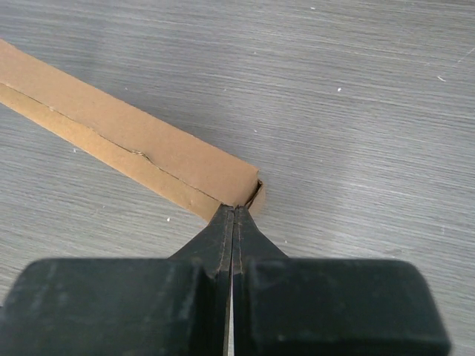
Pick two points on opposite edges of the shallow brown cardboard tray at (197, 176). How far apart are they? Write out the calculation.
True size ≈ 3.5 cm
Edge pixels: (109, 165), (137, 108)
Size in the image = √((137 − 109)² + (165 − 108)²) = 64 px
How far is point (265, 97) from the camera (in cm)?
29.1
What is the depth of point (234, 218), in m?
0.124
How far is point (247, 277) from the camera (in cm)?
4.2
